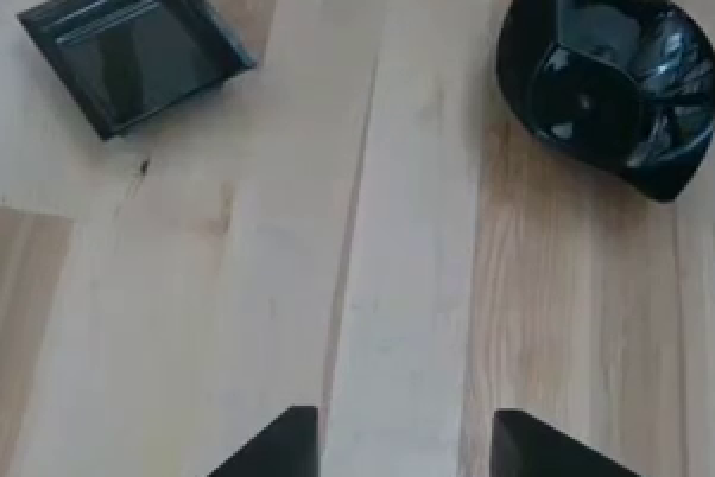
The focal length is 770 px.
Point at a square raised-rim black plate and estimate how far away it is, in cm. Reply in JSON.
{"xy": [138, 46], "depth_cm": 28.2}
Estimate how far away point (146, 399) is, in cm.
24.5
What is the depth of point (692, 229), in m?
0.291
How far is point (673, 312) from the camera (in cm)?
27.8
